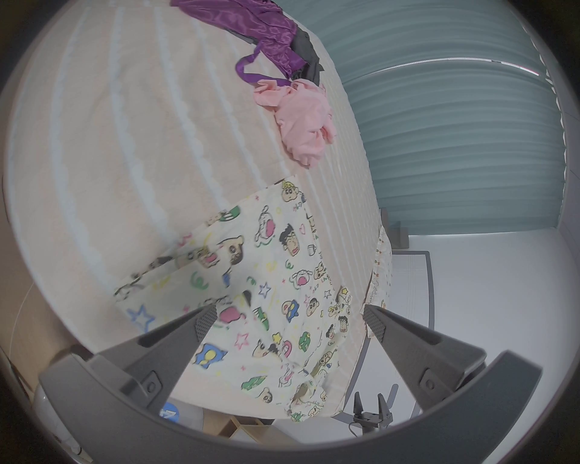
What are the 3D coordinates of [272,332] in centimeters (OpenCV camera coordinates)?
(-2.9, 17.2, 24.0)

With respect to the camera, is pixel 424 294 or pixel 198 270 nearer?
pixel 198 270

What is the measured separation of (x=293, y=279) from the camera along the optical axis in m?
0.29

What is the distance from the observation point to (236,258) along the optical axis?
0.20 meters

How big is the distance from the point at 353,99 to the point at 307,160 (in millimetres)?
1306

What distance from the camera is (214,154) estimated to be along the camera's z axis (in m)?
0.18

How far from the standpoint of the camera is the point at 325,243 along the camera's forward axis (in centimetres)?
40.7

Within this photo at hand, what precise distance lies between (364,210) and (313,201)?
0.56 m

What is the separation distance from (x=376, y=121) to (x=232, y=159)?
1.46 m

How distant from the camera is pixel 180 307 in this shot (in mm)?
126

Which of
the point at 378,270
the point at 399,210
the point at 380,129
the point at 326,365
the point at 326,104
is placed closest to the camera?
the point at 326,104

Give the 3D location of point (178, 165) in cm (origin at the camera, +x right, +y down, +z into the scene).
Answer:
(-12.5, -7.6, 14.6)

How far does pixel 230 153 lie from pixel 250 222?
0.340ft

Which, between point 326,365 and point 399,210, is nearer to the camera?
point 326,365

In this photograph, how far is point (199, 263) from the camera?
0.15 metres

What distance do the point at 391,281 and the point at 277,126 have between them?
4.371 ft

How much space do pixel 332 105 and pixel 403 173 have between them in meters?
1.09

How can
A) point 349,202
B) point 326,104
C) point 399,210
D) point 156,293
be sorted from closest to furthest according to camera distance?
1. point 156,293
2. point 326,104
3. point 349,202
4. point 399,210

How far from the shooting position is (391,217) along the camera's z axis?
154.7 cm

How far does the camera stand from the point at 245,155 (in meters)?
0.22

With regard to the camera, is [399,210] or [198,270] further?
[399,210]

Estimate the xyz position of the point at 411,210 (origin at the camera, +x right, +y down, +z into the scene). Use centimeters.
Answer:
(128.0, -22.7, 137.2)

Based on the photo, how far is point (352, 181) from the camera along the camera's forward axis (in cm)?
64.9
